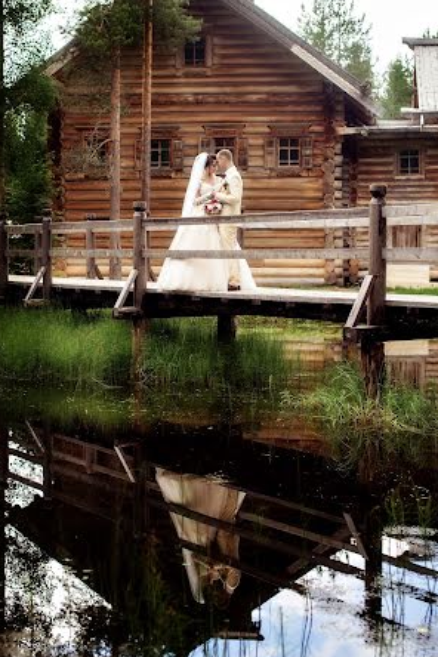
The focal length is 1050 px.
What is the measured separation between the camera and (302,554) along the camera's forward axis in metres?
5.91

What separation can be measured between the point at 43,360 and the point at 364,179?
50.4 feet

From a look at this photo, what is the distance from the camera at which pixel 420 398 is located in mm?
9570

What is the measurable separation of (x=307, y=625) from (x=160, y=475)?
303 cm

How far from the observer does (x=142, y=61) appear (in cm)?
2474

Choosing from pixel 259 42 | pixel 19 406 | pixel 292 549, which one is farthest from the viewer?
pixel 259 42

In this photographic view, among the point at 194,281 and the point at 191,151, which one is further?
the point at 191,151

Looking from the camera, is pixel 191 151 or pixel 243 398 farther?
pixel 191 151

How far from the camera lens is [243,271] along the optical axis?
1292 cm

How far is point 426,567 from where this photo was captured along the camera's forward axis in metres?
5.64

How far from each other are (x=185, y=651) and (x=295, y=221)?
636 cm

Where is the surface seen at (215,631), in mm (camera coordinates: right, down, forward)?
(-17, 1350, 4721)

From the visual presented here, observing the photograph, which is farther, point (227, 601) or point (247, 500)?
point (247, 500)

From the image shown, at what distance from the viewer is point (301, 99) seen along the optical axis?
83.3ft

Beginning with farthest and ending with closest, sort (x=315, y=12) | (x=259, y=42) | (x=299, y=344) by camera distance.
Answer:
(x=315, y=12), (x=259, y=42), (x=299, y=344)

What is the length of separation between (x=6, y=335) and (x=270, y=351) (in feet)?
11.6

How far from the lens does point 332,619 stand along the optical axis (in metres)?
4.92

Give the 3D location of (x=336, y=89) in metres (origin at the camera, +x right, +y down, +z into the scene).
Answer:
(2.80, -5.69, 24.86)

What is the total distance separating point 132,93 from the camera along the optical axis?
25.4 metres

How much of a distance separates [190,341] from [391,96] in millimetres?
53505

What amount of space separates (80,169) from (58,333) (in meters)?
12.2

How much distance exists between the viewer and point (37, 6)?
21.0m

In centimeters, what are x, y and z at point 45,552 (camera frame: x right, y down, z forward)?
(-98, 126, 593)
